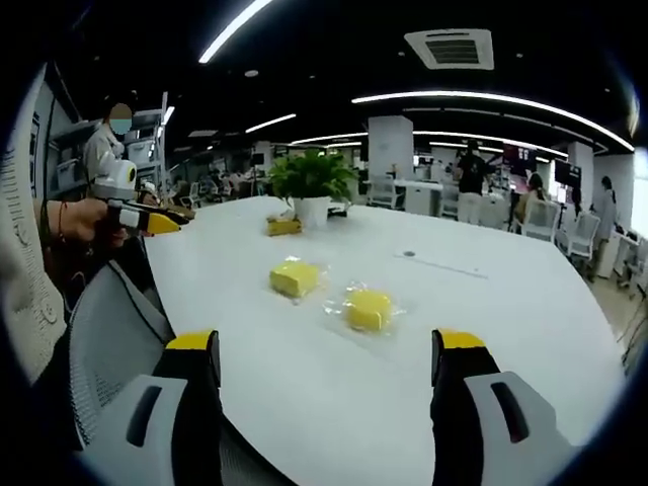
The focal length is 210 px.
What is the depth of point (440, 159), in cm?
518.3
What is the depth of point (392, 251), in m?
0.637
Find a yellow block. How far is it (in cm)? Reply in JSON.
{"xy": [370, 306], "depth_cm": 33.1}
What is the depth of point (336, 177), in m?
0.836
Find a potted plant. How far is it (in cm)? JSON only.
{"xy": [314, 177], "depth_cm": 79.0}
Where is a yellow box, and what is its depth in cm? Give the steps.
Position in the image: (294, 278)
Opposite edges: (270, 279), (317, 279)
Size in pixels = 317 - 270 = 47 px
True size ~ 10.0 cm
Distance = focal length * true size / size in pixels = 210 * 10.0 / 47 = 44.7 cm
